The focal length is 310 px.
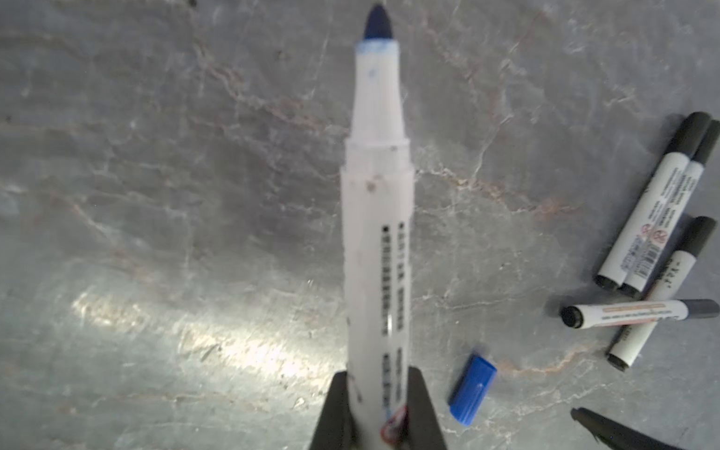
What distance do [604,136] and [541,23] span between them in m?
0.083

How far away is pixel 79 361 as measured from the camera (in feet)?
0.388

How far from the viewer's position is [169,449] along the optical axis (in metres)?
0.137

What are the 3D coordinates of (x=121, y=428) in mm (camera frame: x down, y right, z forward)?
(74, -92, 129)

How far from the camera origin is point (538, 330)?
209 millimetres

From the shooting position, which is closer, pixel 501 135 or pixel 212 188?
pixel 212 188

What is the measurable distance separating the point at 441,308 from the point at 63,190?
0.167 meters

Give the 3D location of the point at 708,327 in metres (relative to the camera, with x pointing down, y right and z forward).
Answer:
(0.095, 0.344, 0.304)

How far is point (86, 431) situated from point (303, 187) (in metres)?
0.118

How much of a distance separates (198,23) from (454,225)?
0.452ft

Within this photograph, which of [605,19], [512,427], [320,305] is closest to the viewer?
[320,305]

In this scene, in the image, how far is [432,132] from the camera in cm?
15.0

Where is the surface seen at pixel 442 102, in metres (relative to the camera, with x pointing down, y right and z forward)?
(-0.055, 0.040, 0.148)

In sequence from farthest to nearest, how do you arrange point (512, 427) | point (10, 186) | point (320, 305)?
point (512, 427), point (320, 305), point (10, 186)

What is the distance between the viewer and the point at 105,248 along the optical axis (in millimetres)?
114

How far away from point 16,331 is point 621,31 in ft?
1.035

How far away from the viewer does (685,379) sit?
1.012ft

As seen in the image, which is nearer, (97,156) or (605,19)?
(97,156)

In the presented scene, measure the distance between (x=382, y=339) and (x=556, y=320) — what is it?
0.663 feet

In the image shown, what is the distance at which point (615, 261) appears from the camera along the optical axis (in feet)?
0.689

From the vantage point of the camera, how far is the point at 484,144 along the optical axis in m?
0.162

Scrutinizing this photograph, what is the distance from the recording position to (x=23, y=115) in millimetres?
99

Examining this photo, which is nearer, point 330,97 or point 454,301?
point 330,97
